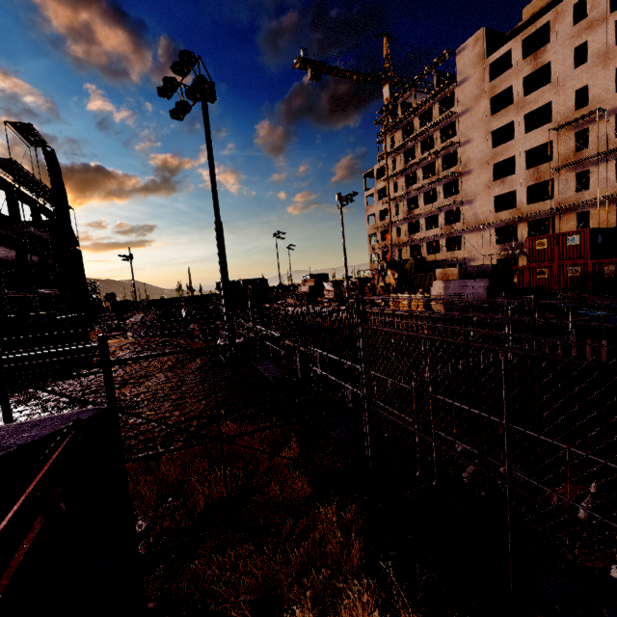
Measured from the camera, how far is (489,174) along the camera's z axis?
1574 inches

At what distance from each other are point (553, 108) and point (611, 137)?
22.6ft

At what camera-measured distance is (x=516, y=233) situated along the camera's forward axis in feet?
139

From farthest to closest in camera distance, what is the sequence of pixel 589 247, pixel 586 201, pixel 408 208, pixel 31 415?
pixel 408 208
pixel 586 201
pixel 589 247
pixel 31 415

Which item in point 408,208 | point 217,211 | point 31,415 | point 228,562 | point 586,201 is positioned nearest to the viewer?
point 228,562

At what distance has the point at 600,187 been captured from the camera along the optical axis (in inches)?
1182

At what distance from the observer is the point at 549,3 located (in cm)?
3553

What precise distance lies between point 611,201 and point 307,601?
41.3m

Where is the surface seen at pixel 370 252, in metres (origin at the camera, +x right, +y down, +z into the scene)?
(13.20, -11.97, 65.50)

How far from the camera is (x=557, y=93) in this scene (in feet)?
106

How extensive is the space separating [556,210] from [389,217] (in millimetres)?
25505

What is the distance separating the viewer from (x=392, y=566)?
318 centimetres

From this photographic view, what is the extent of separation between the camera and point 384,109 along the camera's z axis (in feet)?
181

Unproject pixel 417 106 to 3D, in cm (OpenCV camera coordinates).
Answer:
(1695, -3128, 4778)

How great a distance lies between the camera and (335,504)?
13.6 ft

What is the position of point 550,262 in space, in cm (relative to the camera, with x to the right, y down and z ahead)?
(2167, -409, 2758)

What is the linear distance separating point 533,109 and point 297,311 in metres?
36.0

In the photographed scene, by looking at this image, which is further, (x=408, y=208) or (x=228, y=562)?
(x=408, y=208)

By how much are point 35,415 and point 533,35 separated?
54.0 m

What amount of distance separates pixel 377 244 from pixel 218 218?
5426 centimetres

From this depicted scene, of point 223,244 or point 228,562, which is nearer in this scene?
point 228,562

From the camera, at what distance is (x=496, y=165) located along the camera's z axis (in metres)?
40.3

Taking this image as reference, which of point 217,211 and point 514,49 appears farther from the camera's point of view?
point 514,49
